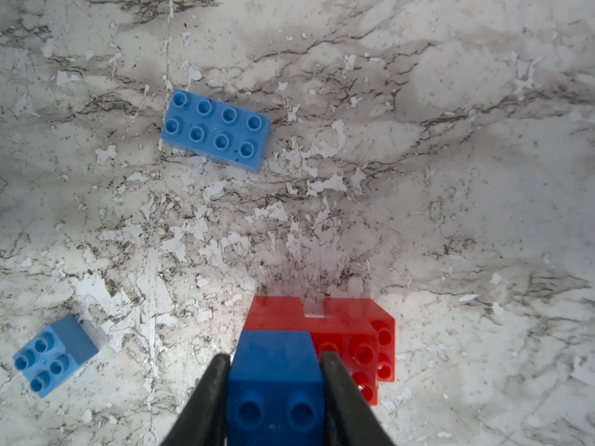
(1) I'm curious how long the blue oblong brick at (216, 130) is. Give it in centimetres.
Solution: It's about 6.4 centimetres long.
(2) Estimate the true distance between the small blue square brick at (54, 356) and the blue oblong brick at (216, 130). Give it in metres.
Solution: They're about 0.169 metres apart.
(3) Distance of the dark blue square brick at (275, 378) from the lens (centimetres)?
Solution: That's 7.4 centimetres.
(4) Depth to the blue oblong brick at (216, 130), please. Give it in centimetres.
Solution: Close to 16.5 centimetres.
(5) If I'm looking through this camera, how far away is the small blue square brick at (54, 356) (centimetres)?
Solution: Its depth is about 16.7 centimetres.
